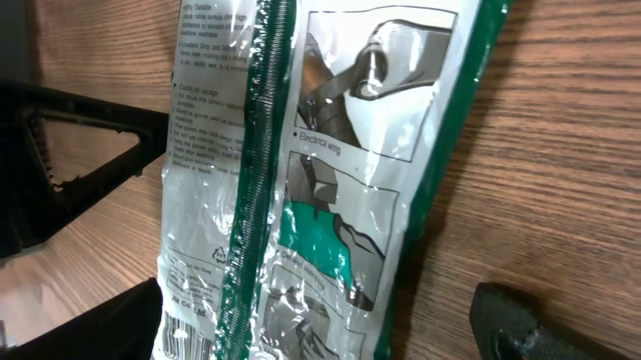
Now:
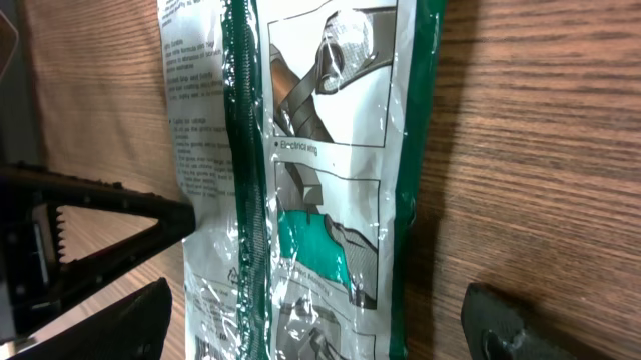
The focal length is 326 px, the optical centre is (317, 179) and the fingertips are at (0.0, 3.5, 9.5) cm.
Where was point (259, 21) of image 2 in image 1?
[299, 7]
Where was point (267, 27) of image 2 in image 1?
[308, 15]
